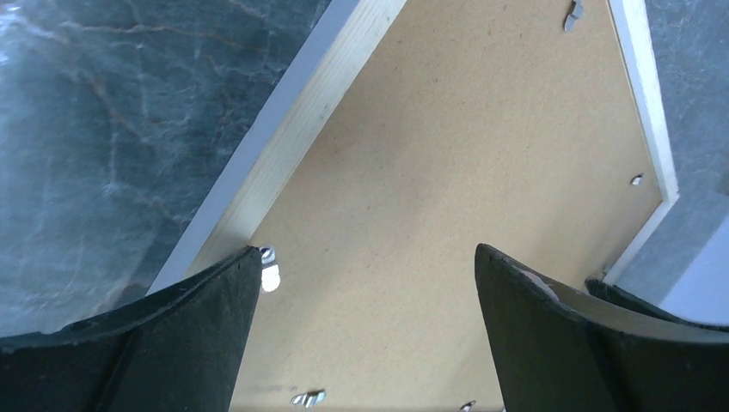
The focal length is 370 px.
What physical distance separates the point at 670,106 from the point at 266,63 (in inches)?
14.89

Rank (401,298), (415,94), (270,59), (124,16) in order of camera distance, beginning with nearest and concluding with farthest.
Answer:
(124,16) < (270,59) < (415,94) < (401,298)

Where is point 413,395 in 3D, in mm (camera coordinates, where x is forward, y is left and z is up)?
(301, -35, -153)

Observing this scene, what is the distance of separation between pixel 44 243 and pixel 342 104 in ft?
0.381

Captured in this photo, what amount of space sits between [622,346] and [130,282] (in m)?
0.161

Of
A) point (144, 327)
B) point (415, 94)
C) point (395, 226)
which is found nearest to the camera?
point (144, 327)

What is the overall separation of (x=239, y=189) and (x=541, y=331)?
111mm

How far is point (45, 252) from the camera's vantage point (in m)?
0.126

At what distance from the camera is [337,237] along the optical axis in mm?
182

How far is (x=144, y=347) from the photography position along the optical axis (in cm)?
7.3

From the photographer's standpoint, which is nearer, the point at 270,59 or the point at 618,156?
the point at 270,59

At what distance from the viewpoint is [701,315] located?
0.696 m

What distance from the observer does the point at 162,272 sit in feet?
0.491

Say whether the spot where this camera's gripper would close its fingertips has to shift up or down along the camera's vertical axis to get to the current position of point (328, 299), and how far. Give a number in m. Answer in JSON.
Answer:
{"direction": "down", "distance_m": 0.031}

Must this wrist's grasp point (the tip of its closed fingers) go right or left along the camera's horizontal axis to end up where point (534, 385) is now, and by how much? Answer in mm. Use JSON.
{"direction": "right", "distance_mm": 44}

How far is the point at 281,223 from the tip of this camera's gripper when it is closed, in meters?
0.040

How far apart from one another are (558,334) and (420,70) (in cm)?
12.3

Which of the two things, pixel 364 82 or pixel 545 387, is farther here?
pixel 364 82

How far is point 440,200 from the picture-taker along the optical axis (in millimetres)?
212

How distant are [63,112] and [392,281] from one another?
16.9 cm

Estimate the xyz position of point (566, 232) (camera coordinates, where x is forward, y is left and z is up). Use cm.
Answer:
(32.7, -17.4, -2.2)

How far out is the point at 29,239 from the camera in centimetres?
12.2

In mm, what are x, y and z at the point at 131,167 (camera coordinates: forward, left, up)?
(129, 83, 14)

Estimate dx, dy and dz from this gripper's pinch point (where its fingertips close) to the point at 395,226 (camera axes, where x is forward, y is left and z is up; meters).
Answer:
(0.053, -0.016, 0.008)

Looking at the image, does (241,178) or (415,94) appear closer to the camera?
(241,178)

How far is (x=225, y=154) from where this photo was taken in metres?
0.144

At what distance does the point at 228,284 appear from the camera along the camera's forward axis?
116 mm
